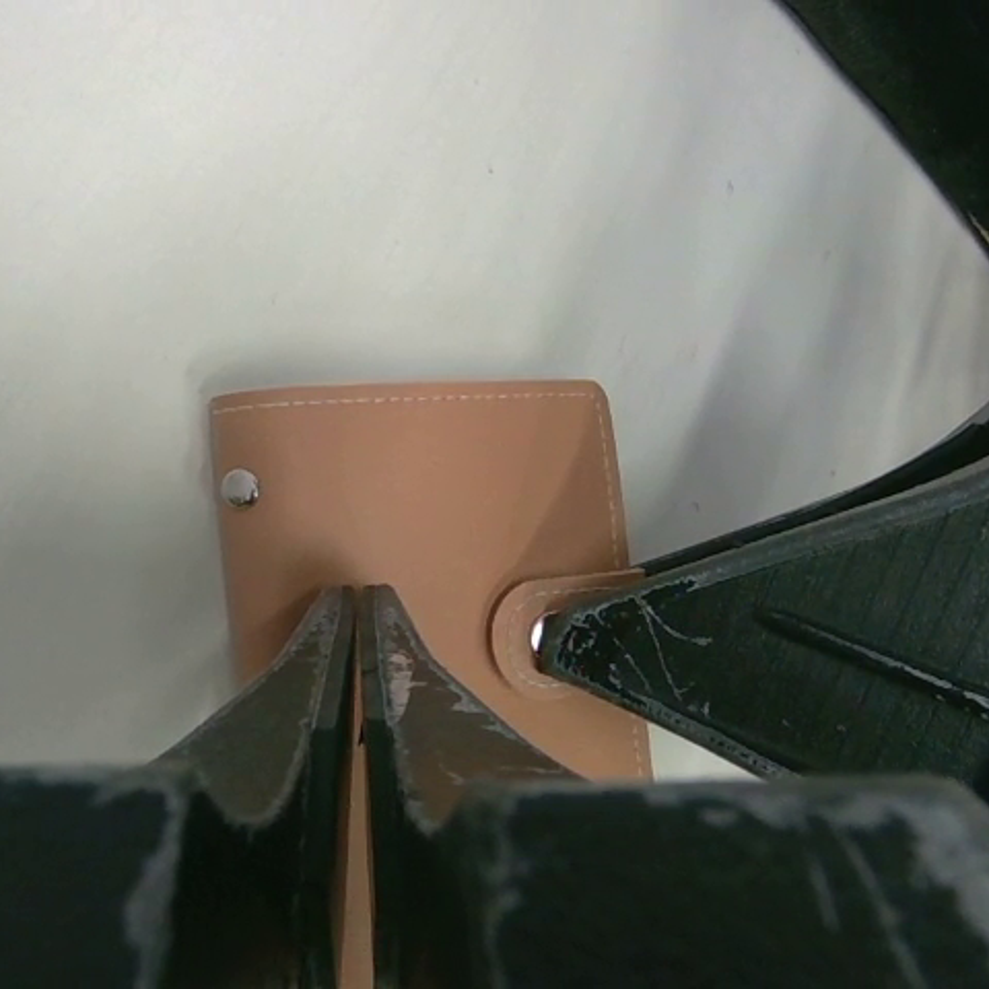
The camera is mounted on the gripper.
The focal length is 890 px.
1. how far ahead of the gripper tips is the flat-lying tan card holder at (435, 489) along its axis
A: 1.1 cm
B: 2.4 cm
B
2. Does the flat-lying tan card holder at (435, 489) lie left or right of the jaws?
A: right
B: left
A
